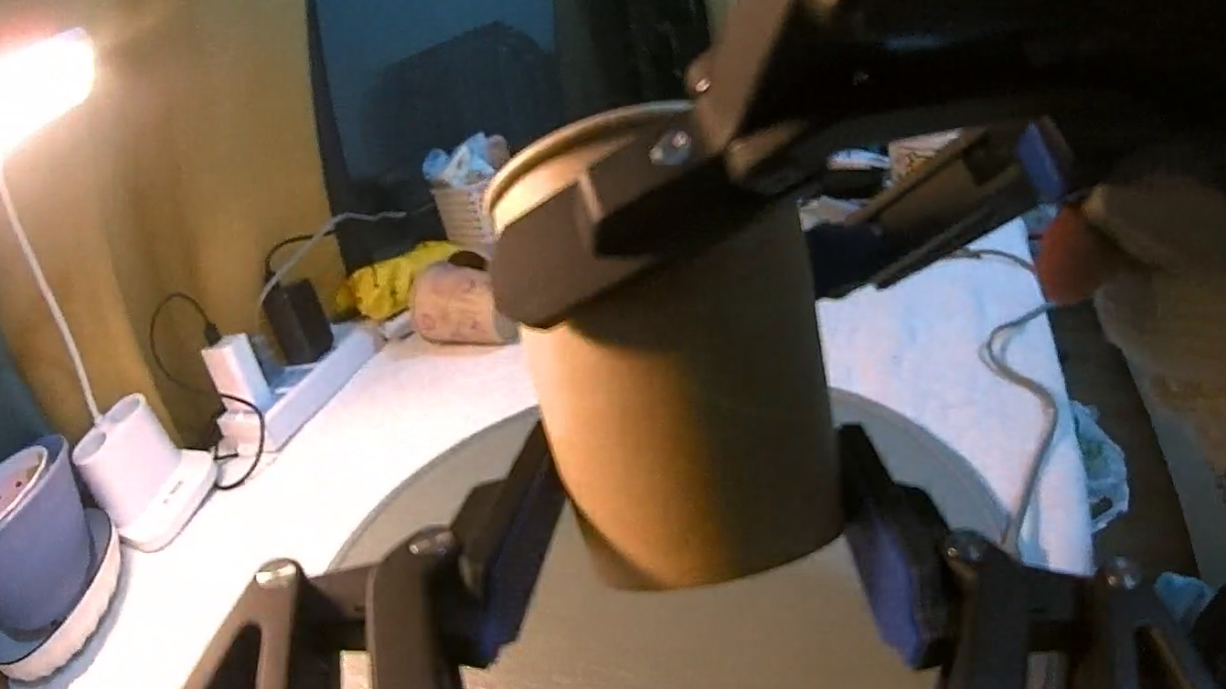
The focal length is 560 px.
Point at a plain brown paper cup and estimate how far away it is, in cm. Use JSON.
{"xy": [686, 399], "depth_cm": 8.7}
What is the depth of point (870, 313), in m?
0.389
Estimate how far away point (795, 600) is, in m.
0.184
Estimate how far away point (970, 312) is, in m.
0.364
